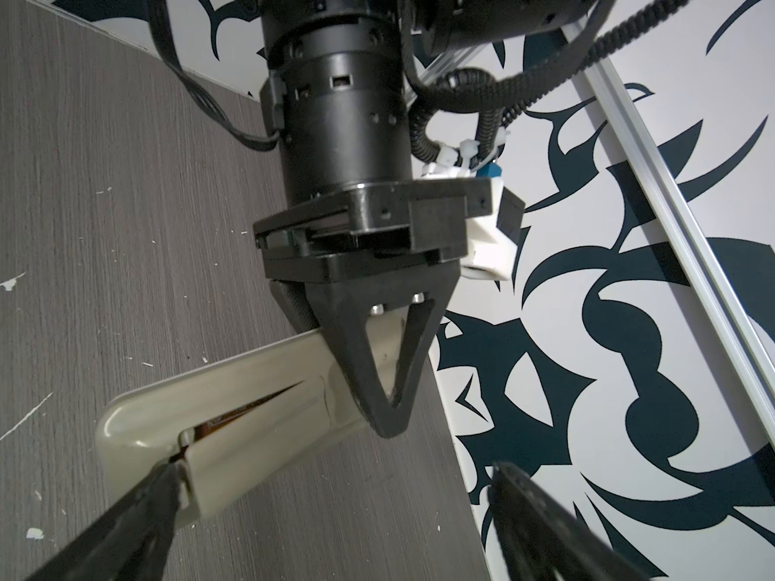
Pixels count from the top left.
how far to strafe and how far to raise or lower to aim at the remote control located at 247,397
33 mm to the left, 1 mm up
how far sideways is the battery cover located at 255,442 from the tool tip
29 mm to the left
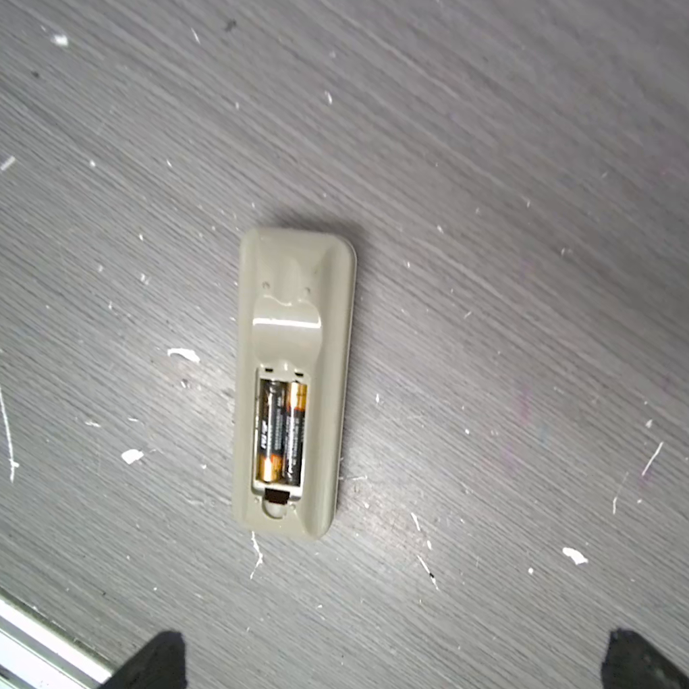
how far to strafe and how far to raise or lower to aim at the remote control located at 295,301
41 mm to the left, 35 mm up
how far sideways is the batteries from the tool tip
51 mm to the left
